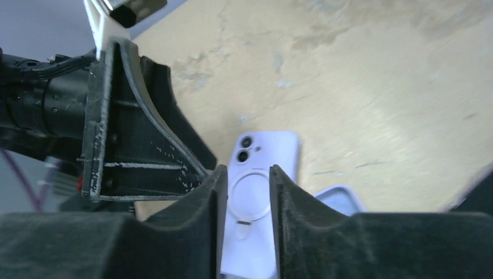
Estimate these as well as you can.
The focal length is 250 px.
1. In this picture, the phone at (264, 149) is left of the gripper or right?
right
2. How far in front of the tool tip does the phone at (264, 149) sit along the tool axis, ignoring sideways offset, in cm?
8.5 centimetres
